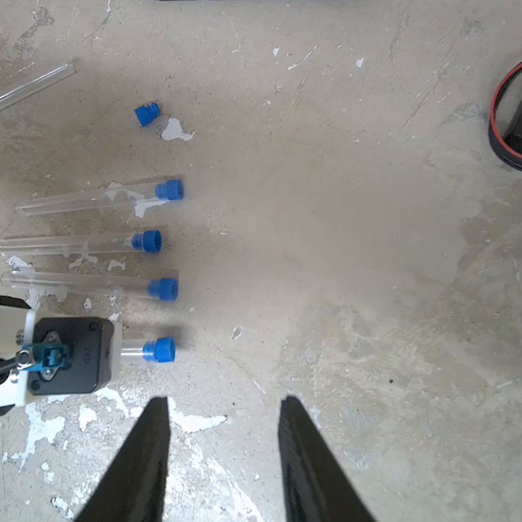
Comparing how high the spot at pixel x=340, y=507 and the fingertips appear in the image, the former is lower.
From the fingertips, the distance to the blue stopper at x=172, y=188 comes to 0.20 m.
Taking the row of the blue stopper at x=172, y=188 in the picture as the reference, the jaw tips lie below it.
